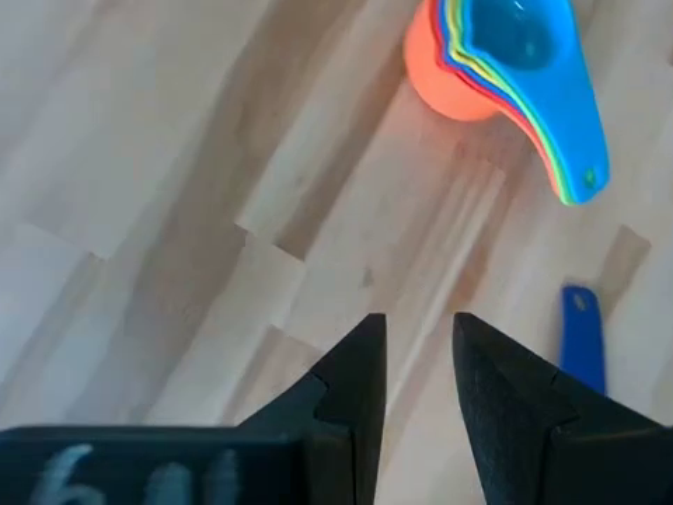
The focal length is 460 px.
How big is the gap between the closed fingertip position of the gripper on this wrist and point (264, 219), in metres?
0.169

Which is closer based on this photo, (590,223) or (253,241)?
(253,241)

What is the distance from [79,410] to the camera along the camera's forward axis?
0.242 metres

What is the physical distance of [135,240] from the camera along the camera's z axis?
249 millimetres

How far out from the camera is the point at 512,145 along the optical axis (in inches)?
11.40

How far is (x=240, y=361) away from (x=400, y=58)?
203 mm

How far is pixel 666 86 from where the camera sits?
1.029 feet

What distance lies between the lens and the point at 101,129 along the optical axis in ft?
0.813

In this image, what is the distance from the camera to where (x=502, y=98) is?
225 mm

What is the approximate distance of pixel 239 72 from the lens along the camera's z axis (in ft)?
0.855

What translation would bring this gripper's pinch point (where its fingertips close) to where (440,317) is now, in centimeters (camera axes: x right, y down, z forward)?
(4.4, 2.1, 17.0)

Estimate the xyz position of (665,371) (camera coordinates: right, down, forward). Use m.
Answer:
(0.241, 0.087, 0.306)

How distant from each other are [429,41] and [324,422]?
219 millimetres

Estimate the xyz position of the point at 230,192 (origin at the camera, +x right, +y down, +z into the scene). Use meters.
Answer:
(-0.057, -0.033, 0.258)

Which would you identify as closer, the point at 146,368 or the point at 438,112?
the point at 146,368

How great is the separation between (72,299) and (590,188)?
0.280 metres

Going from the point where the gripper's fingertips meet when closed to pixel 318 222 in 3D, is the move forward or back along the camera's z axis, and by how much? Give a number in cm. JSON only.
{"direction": "forward", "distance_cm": 15.8}

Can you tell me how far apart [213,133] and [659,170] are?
30.9 centimetres

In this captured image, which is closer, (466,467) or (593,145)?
(593,145)

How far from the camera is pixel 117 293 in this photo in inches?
9.71

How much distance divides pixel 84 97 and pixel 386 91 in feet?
0.534

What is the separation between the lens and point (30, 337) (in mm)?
239

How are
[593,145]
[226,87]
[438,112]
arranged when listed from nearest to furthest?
[593,145]
[226,87]
[438,112]

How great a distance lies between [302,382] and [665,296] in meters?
0.342

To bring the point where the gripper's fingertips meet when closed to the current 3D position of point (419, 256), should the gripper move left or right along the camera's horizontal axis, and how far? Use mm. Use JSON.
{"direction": "right", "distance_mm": 30}

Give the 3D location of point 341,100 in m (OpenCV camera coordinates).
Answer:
(0.004, -0.090, 0.270)

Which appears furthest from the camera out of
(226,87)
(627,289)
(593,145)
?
(627,289)
